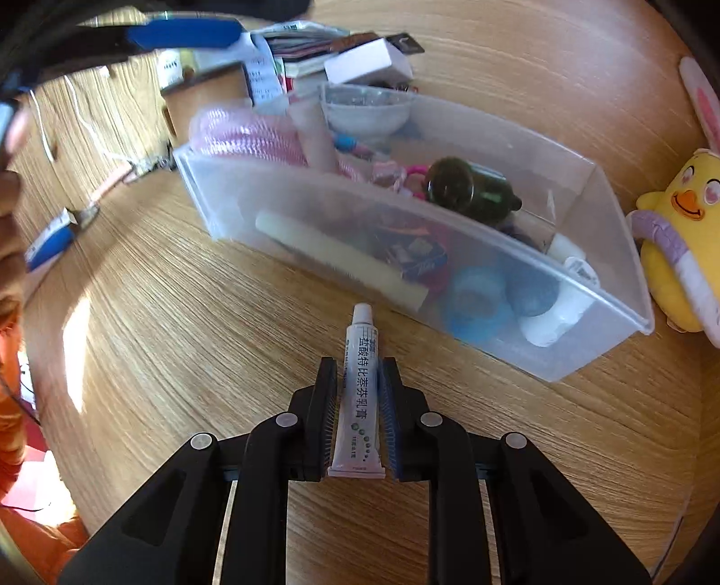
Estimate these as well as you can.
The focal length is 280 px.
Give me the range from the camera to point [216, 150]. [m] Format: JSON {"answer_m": 0.104}
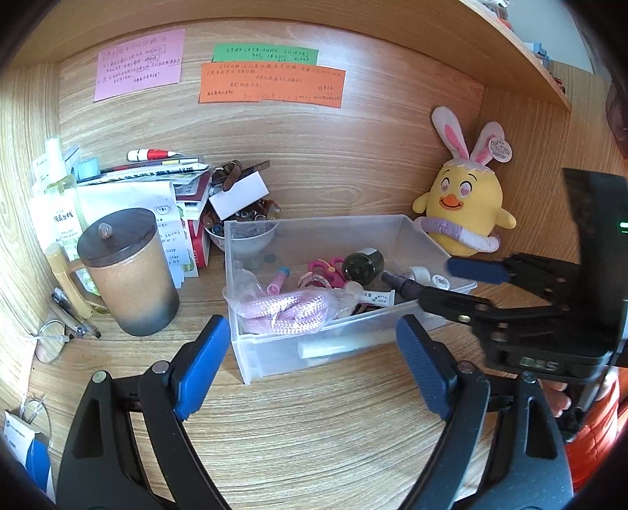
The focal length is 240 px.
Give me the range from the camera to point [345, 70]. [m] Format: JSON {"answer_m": 0.281}
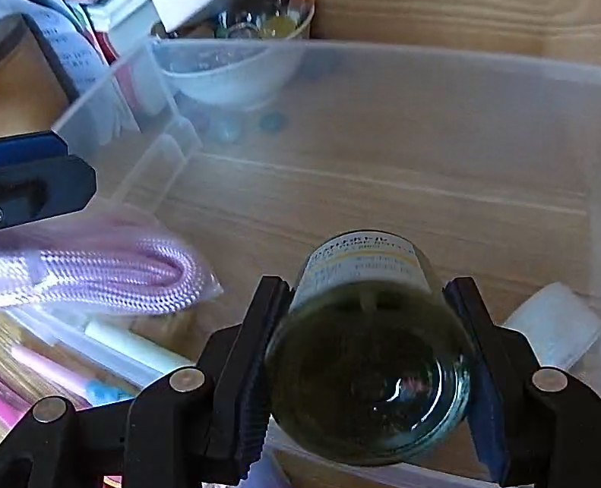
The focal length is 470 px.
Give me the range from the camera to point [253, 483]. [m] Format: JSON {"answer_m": 0.149}
